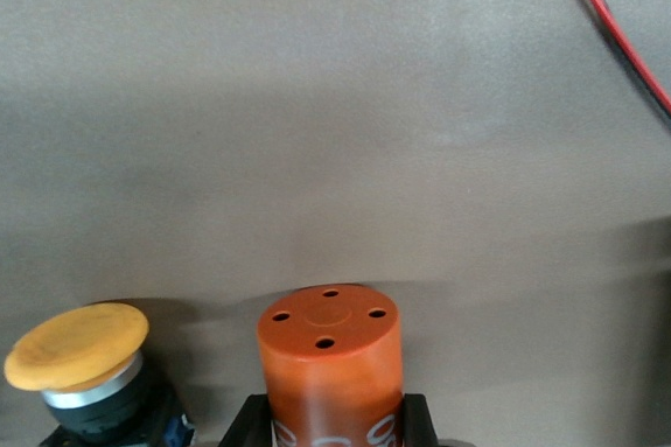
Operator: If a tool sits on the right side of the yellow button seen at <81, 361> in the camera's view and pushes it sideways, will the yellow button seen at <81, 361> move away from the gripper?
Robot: yes
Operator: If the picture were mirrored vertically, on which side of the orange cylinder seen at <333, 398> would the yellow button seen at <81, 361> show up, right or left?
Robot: left
